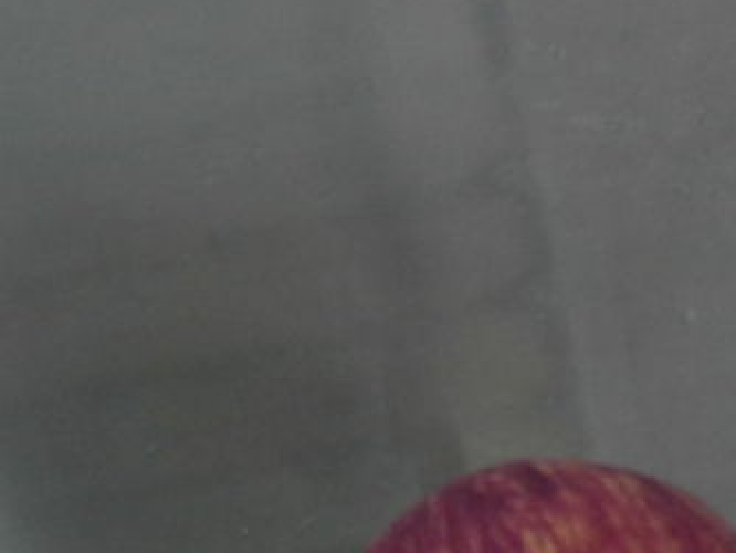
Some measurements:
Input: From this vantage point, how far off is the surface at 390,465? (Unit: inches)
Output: Maybe 6.6 in.
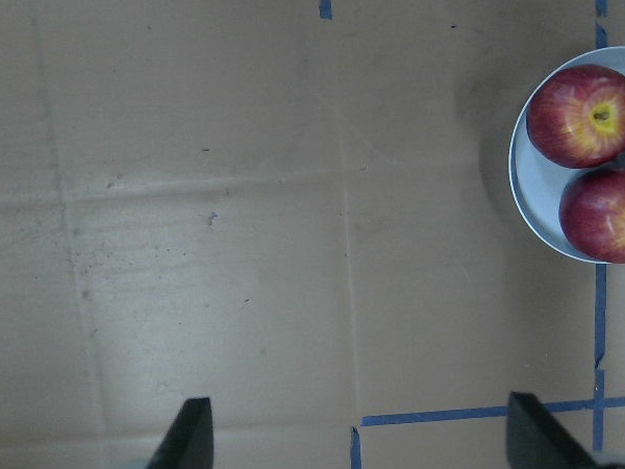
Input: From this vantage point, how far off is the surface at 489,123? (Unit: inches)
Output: Maybe 16.5 in.
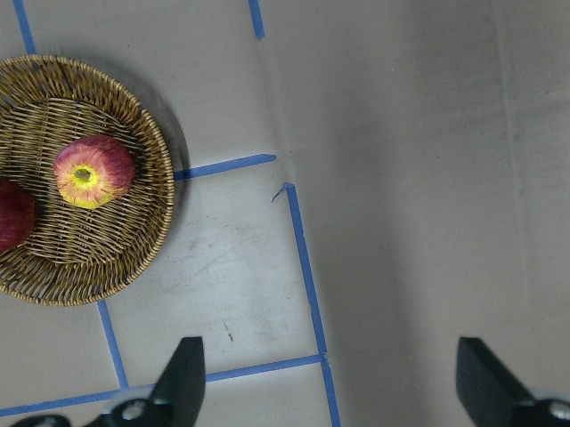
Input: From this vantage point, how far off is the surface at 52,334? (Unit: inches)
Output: Maybe 18.5 in.
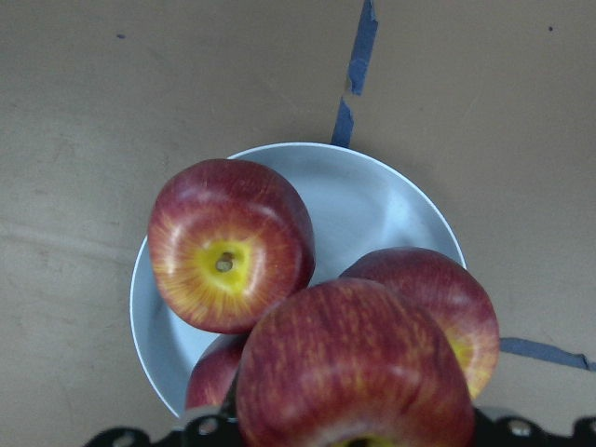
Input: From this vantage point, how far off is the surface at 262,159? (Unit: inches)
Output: Maybe 8.6 in.
